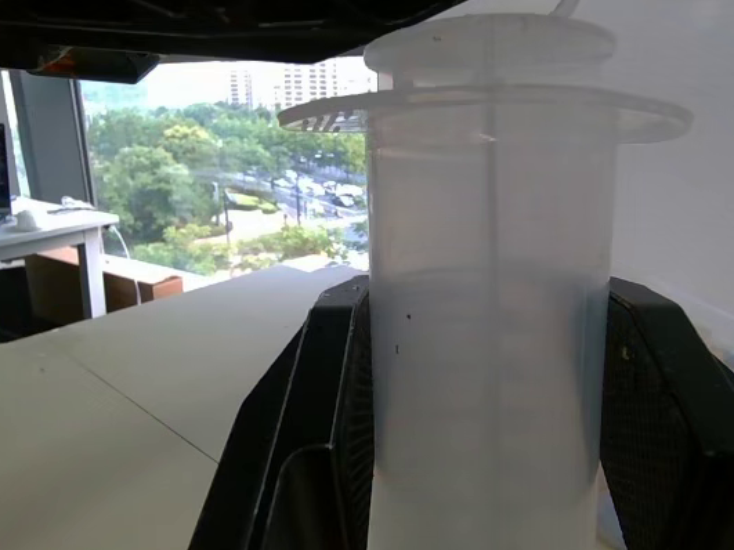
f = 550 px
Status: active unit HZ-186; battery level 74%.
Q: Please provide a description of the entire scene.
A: A translucent syringe with a wide flange stands upright between the black jaws of a gripper in the foreground. A pale tabletop extends behind it, and a white desk stands to the left near a window. Through the window, green trees, parked cars and tall buildings are visible.
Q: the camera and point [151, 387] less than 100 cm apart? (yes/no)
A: yes
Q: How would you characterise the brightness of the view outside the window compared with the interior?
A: Brighter than the interior
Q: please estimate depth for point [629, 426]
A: 7.2 cm
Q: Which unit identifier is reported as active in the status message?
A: HZ-186
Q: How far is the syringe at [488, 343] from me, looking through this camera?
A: 7.6 cm
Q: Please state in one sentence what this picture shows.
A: A large translucent plastic syringe is held upright between two black gripper jaws, with a pale work surface and a window behind it.
